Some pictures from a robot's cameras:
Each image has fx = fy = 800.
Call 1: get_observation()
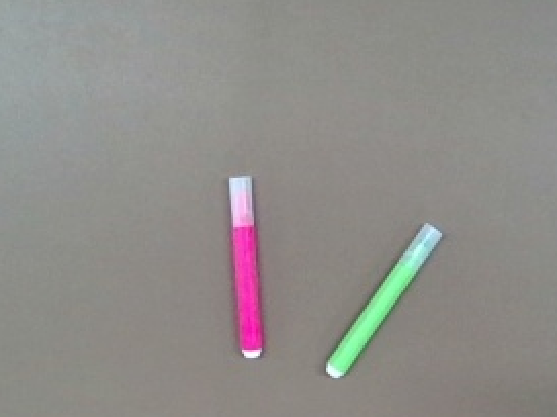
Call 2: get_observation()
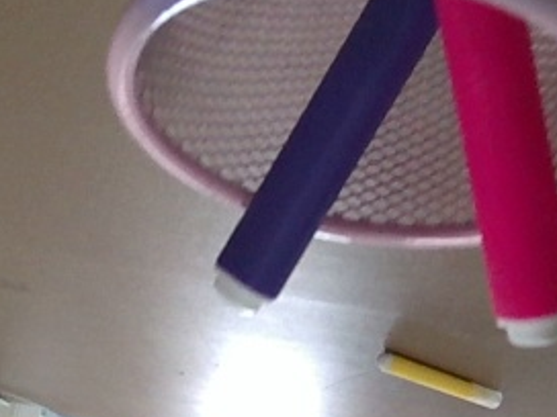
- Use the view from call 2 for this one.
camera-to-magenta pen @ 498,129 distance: 138 mm.
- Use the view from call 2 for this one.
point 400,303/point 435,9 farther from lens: Point 400,303.
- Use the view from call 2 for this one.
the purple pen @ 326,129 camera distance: 156 mm.
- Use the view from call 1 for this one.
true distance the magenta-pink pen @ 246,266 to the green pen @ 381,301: 102 mm.
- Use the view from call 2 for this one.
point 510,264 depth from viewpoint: 140 mm.
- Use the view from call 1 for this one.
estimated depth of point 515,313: 584 mm.
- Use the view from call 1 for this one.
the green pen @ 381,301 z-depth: 576 mm.
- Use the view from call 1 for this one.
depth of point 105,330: 593 mm.
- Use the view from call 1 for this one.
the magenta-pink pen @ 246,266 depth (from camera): 579 mm.
